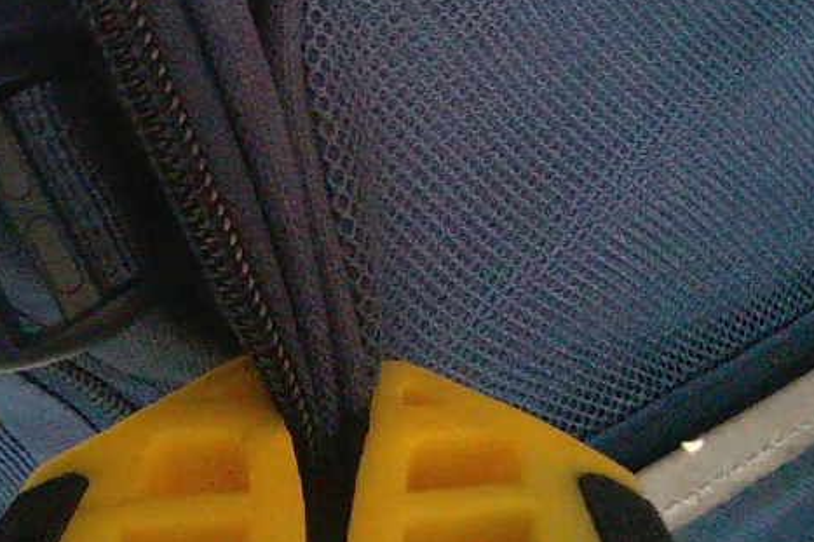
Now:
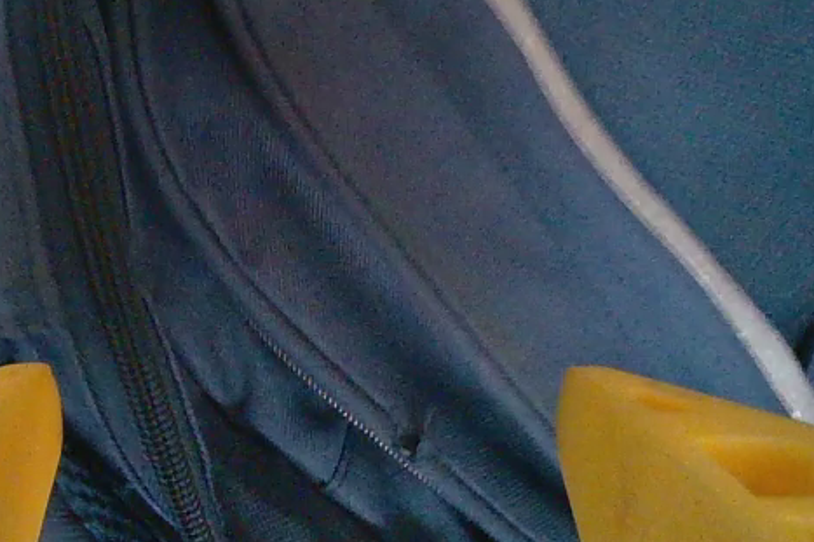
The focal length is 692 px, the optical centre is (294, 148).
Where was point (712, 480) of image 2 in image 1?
on the gripper
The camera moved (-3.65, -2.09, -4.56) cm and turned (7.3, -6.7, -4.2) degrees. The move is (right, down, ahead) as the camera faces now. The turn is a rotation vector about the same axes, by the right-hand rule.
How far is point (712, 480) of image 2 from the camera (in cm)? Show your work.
Match in image 1: it moves with the camera, so can't triangulate
Estimated depth ≈ 6.4 cm
